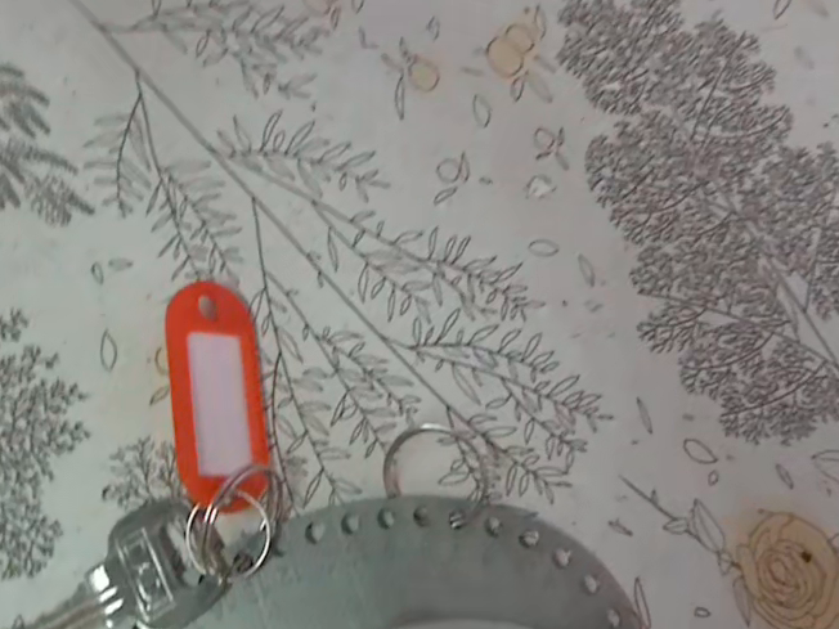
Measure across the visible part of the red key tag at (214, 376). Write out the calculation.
Real size ≈ 4.3 cm
Opposite edges: (204, 281), (225, 479)
Size in pixels = √((225 − 204)² + (479 − 281)²) = 199 px
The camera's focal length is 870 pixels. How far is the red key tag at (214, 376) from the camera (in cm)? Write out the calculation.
Distance from the camera = focal length × real size ÷ size in pixels = 870 × 4.3 ÷ 199 = 18.8 cm
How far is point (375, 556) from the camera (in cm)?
18.9
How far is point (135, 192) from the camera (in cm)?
20.8
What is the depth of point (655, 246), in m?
0.225
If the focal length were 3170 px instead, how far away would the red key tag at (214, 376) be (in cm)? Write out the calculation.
Distance from the camera = focal length × real size ÷ size in pixels = 3170 × 4.3 ÷ 199 = 68.5 cm
